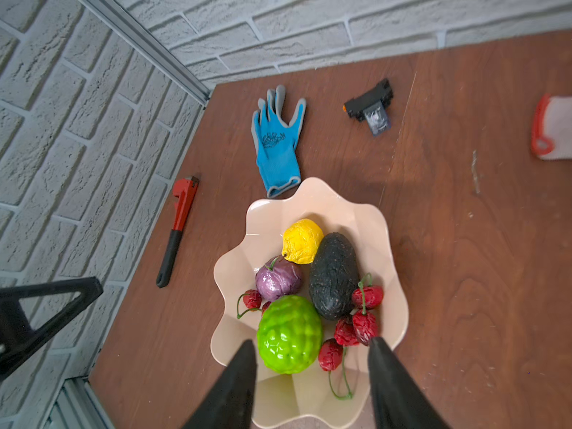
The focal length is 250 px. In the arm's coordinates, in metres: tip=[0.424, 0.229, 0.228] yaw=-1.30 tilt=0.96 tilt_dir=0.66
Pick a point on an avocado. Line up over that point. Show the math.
Avocado: at (332, 269)
Where the gripper would land: (392, 333)
Offset right in the image ≈ -0.056 m
Offset up in the image ≈ 0.058 m
Image right, in the arm's axes = (cos(yaw), sin(yaw)) = (cos(-1.30), sin(-1.30)) = (0.267, -0.964)
Image up, in the arm's axes = (-sin(yaw), cos(yaw)) = (0.964, 0.267)
Move = offset right × image right + offset up × image up = -0.056 × (0.267, -0.964) + 0.058 × (0.964, 0.267) = (0.041, 0.069) m
New position = tip + move = (0.424, 0.229) + (0.041, 0.069) = (0.465, 0.298) m
Length of the move = √(0.041² + 0.069²) = 0.080 m
Lined up before moving (within 0.02 m)? 0.080 ≥ 0.02, so no
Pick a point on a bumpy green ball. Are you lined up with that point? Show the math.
Bumpy green ball: at (289, 333)
Where the gripper would land: (392, 333)
Offset right in the image ≈ -0.100 m
Offset up in the image ≈ -0.001 m
Image right, in the arm's axes = (cos(yaw), sin(yaw)) = (cos(-1.30), sin(-1.30)) = (0.267, -0.964)
Image up, in the arm's axes = (-sin(yaw), cos(yaw)) = (0.964, 0.267)
Move = offset right × image right + offset up × image up = -0.100 × (0.267, -0.964) + (-0.001) × (0.964, 0.267) = (-0.028, 0.096) m
New position = tip + move = (0.424, 0.229) + (-0.028, 0.096) = (0.396, 0.325) m
Length of the move = √((-0.028)² + 0.096²) = 0.100 m
Lined up (within 0.02 m)? 0.100 ≥ 0.02, so no
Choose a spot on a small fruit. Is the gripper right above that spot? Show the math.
Small fruit: at (344, 333)
Where the gripper would land: (392, 333)
Offset right in the image ≈ -0.050 m
Offset up in the image ≈ -0.002 m
Image right, in the arm's axes = (cos(yaw), sin(yaw)) = (cos(-1.30), sin(-1.30)) = (0.267, -0.964)
Image up, in the arm's axes = (-sin(yaw), cos(yaw)) = (0.964, 0.267)
Move = offset right × image right + offset up × image up = -0.050 × (0.267, -0.964) + (-0.002) × (0.964, 0.267) = (-0.015, 0.048) m
New position = tip + move = (0.424, 0.229) + (-0.015, 0.048) = (0.409, 0.277) m
Length of the move = √((-0.015)² + 0.048²) = 0.050 m
Lined up (within 0.02 m)? 0.050 ≥ 0.02, so no
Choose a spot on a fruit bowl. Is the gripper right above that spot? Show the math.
Fruit bowl: at (289, 396)
Where the gripper would land: (392, 333)
Offset right in the image ≈ -0.121 m
Offset up in the image ≈ -0.061 m
Image right, in the arm's axes = (cos(yaw), sin(yaw)) = (cos(-1.30), sin(-1.30)) = (0.267, -0.964)
Image up, in the arm's axes = (-sin(yaw), cos(yaw)) = (0.964, 0.267)
Move = offset right × image right + offset up × image up = -0.121 × (0.267, -0.964) + (-0.061) × (0.964, 0.267) = (-0.091, 0.100) m
New position = tip + move = (0.424, 0.229) + (-0.091, 0.100) = (0.333, 0.329) m
Length of the move = √((-0.091)² + 0.100²) = 0.135 m
Lined up (within 0.02 m)? 0.135 ≥ 0.02, so no
